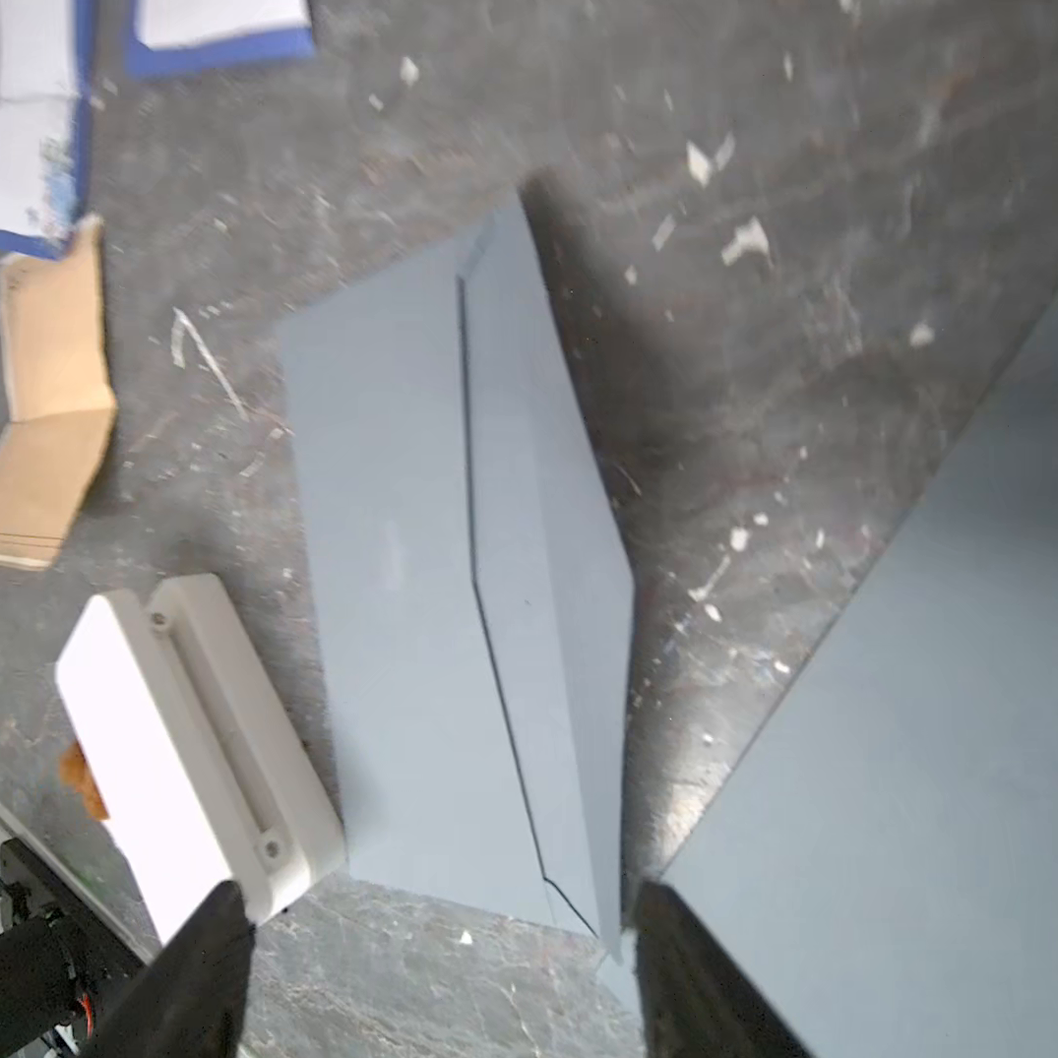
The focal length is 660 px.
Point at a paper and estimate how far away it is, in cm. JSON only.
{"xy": [62, 403], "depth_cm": 38.8}
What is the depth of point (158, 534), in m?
0.343
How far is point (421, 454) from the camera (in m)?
0.238
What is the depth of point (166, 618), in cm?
29.5
